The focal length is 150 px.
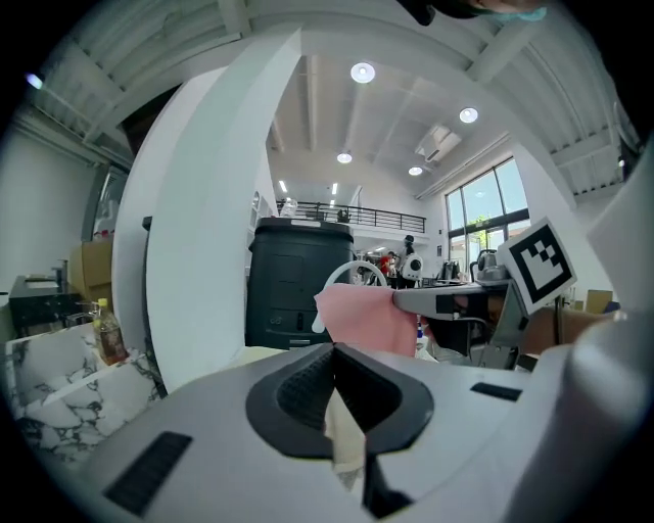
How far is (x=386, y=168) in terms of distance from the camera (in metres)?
5.438

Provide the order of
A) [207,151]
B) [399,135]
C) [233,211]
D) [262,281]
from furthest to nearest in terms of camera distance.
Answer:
1. [399,135]
2. [262,281]
3. [233,211]
4. [207,151]

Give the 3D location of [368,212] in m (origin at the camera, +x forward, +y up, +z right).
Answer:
(5.890, 2.098, 1.533)

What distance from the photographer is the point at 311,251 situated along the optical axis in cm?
71.9

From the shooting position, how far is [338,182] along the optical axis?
218.55 inches

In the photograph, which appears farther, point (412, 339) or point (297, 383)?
point (412, 339)

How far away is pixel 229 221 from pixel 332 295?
1.328 ft

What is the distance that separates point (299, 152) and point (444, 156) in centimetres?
533.8

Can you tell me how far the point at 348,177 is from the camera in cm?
549.4

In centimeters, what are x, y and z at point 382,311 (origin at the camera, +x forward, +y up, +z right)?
(18.7, -5.8, 6.7)

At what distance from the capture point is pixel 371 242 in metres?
6.009

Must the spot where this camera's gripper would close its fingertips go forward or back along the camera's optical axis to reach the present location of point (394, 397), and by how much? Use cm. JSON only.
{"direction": "back", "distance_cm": 6.0}

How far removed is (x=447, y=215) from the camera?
16.195ft

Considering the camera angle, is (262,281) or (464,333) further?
(262,281)

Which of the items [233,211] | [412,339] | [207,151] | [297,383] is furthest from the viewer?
[233,211]

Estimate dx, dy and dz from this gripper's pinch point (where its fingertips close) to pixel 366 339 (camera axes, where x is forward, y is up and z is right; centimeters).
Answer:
(6.6, -3.8, 3.6)

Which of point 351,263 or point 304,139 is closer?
point 351,263

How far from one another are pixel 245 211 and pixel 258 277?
1.048 ft

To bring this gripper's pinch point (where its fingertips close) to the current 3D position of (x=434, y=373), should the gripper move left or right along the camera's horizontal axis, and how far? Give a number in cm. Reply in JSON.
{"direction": "right", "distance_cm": 4.1}

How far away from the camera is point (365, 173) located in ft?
17.947

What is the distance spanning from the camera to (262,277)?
69.0cm

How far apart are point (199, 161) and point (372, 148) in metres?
6.192

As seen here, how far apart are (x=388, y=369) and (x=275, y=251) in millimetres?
704

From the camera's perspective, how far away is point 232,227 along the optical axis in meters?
0.429

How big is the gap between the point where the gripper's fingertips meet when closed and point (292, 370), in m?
0.052

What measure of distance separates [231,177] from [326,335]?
2.448 feet

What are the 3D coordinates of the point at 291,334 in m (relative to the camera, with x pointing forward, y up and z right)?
(0.689, -0.330, -0.182)
